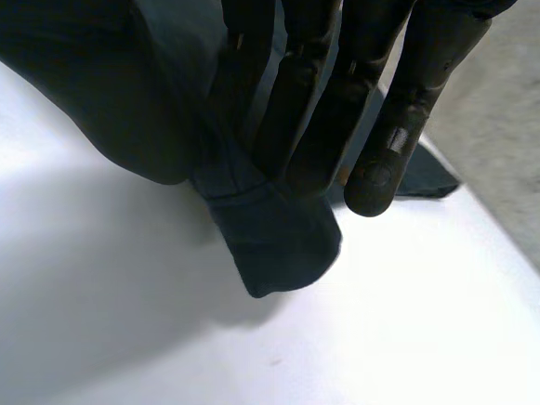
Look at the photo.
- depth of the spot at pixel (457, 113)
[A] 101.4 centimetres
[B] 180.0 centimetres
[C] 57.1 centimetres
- C
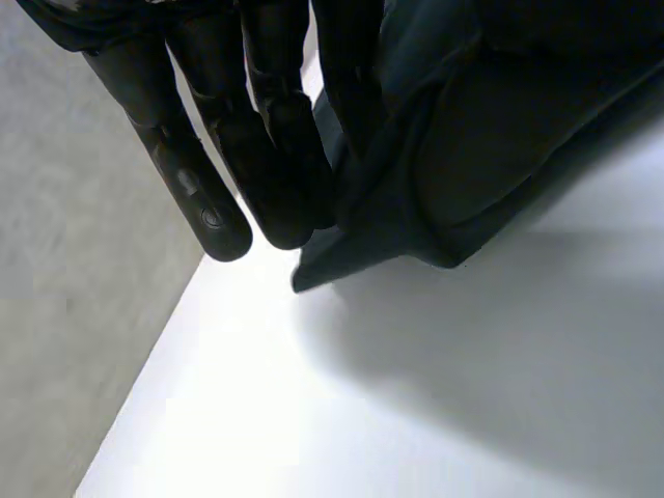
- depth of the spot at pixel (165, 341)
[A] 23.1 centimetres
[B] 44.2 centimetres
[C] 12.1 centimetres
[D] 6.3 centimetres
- B
